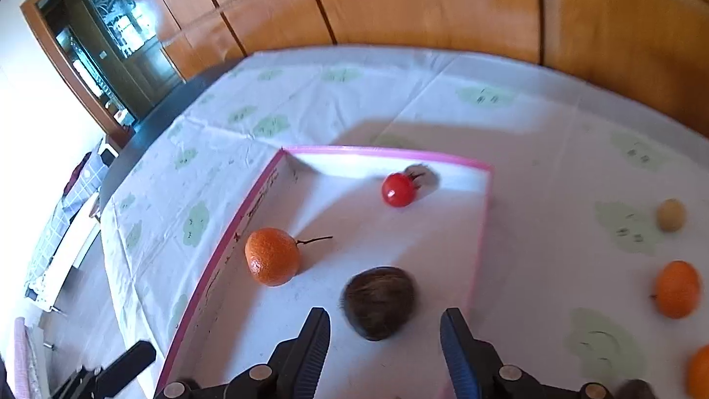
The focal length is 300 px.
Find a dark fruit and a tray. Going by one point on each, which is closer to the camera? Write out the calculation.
Dark fruit: pixel (378, 300), depth ≈ 16.5 cm
Tray: pixel (311, 192), depth ≈ 25.7 cm
Comparison: 16.5 < 25.7
Closer: dark fruit
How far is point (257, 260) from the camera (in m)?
0.188
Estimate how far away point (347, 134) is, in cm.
29.3
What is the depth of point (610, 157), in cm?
20.7
